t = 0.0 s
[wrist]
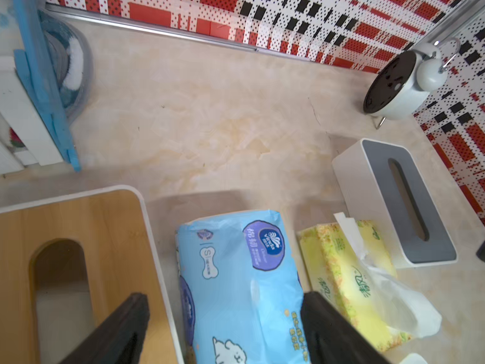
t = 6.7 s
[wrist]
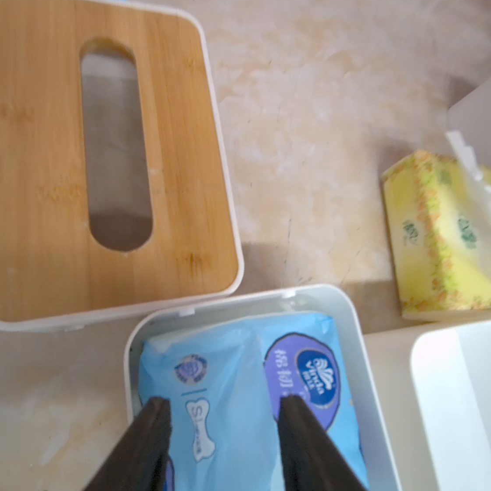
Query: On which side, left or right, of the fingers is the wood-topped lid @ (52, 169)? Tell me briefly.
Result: Left.
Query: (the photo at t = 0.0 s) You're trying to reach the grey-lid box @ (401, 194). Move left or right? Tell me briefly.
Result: Easy: right.
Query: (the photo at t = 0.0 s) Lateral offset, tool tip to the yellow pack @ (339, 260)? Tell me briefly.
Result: Maybe 4.9 inches to the right.
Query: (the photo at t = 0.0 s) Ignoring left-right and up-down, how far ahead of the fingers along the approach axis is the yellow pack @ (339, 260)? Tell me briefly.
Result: 4.2 inches forward.
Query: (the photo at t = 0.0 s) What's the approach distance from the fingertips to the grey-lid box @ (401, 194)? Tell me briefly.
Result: Something like 8.3 inches.
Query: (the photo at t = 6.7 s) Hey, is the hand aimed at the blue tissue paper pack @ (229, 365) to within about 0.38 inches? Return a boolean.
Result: False
